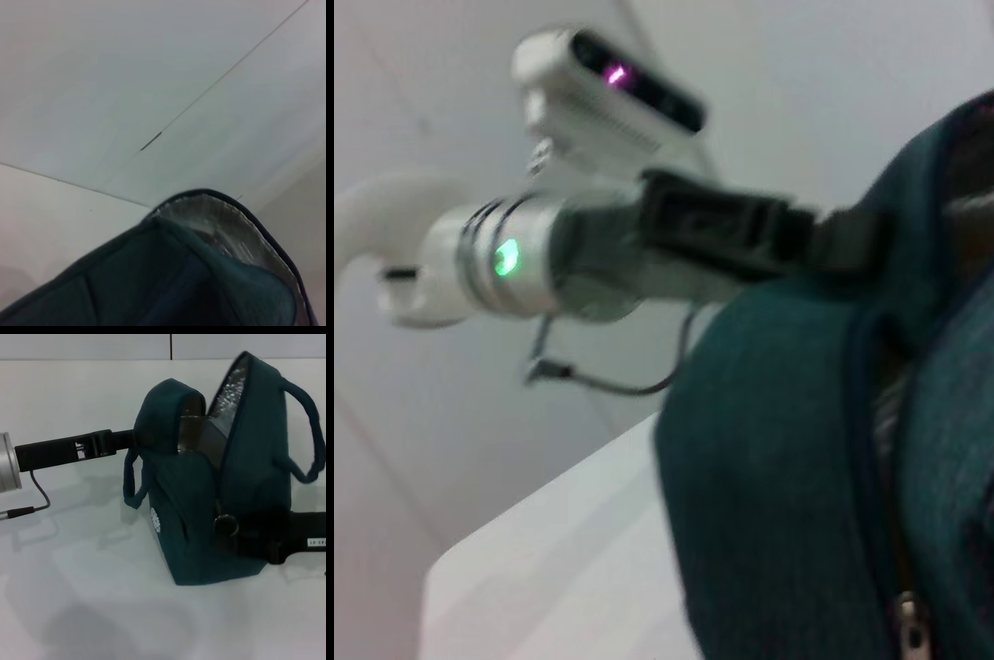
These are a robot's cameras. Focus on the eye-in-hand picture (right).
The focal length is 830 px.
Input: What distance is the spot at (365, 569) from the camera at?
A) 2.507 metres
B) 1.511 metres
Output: B)
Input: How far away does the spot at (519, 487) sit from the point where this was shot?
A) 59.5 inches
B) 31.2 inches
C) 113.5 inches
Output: A)
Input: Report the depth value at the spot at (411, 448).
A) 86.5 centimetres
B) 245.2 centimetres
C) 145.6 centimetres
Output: C)
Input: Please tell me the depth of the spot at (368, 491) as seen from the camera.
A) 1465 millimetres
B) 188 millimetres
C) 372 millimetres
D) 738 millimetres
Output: A)
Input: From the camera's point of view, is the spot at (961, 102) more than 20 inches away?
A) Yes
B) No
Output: A)
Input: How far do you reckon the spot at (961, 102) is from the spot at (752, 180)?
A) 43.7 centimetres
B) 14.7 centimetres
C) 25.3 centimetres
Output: A)
